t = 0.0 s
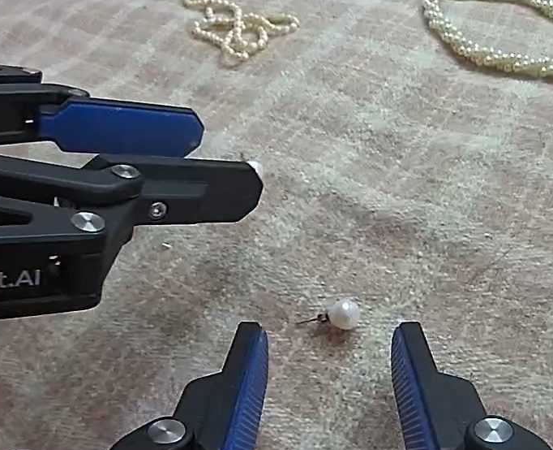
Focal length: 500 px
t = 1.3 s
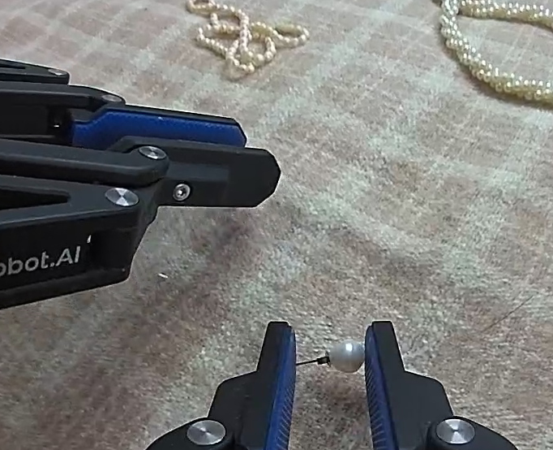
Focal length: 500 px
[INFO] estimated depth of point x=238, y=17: 25.1 centimeters.
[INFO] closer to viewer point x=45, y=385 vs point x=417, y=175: Point x=45, y=385.
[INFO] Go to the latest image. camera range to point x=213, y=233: 16.9 centimeters.
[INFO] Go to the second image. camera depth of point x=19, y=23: 30.1 centimeters.
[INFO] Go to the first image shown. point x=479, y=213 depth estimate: 15.4 centimeters.
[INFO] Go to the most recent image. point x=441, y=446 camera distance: 7.1 centimeters.
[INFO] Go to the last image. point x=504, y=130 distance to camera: 17.4 centimeters.
